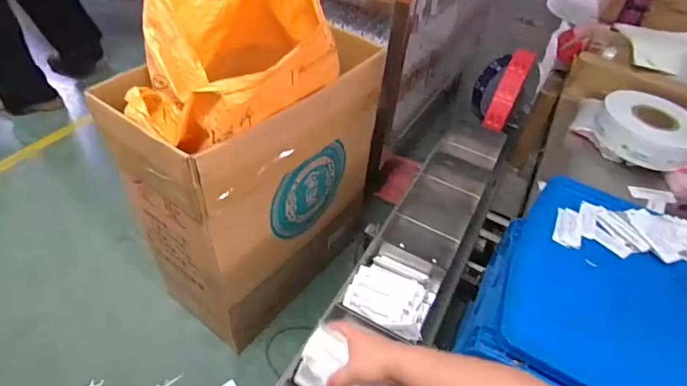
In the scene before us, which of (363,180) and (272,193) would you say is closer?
(272,193)

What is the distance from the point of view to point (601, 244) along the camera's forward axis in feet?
2.500

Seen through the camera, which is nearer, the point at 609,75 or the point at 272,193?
the point at 272,193

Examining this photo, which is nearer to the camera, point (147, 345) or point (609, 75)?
point (147, 345)

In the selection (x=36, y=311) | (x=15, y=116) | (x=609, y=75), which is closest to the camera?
(x=36, y=311)

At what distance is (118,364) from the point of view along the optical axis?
93.1 centimetres

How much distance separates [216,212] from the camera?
668 millimetres

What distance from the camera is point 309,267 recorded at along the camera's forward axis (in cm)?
111.8

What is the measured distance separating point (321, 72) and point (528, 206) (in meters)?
0.491

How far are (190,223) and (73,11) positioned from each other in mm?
1499

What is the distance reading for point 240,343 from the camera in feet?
3.145

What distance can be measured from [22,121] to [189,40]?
1.204m

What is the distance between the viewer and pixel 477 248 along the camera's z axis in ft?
3.344

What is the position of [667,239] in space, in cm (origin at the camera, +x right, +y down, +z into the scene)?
(58.3, 8.4, 76.7)

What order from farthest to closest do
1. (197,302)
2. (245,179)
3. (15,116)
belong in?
(15,116) > (197,302) > (245,179)

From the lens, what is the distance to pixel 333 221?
3.474 feet

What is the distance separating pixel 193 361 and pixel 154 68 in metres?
0.628

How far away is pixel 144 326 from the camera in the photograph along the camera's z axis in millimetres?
1002

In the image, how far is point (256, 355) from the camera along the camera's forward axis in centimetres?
97.5

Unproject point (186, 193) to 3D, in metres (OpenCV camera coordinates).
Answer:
(-0.230, 0.000, 0.626)

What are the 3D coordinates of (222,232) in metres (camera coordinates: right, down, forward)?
(-0.199, 0.064, 0.699)

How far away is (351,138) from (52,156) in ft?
3.990

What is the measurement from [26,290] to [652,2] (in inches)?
78.27
